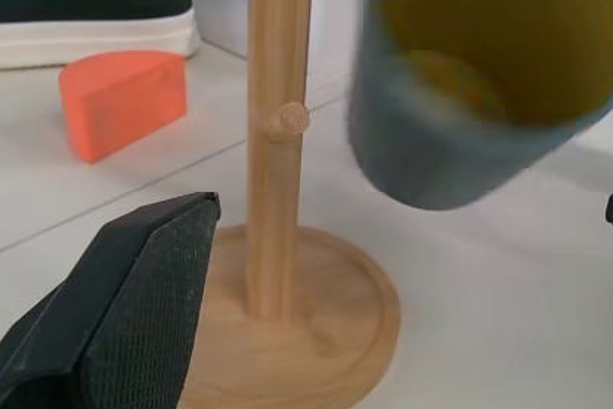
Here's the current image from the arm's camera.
The true width of the orange wedge is 91 millimetres.
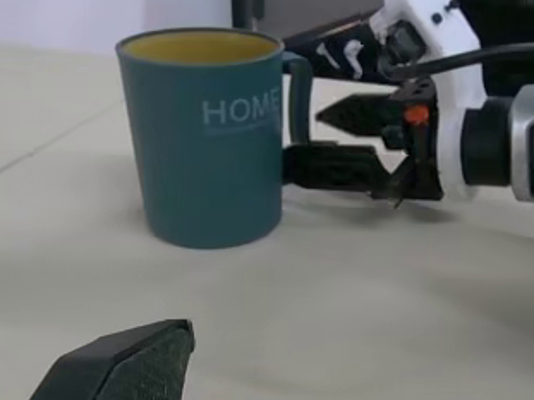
The true width of the mug is 74 millimetres.
